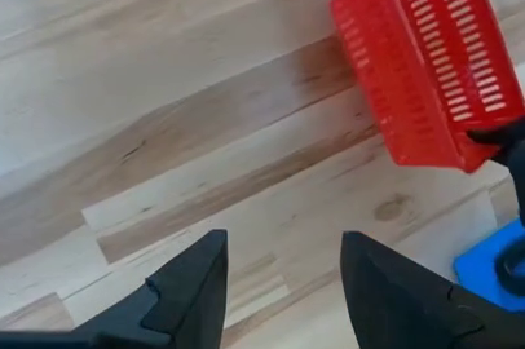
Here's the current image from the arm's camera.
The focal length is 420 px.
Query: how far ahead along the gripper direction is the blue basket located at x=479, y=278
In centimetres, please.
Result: about 21.1 cm
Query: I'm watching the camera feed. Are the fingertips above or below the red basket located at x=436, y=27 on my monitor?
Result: below
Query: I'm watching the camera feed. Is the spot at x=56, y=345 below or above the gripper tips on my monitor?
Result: below
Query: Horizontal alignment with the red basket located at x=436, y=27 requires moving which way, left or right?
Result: right
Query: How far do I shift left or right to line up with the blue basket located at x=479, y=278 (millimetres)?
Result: right by 182 mm
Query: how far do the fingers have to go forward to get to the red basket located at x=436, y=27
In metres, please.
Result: about 0.218 m
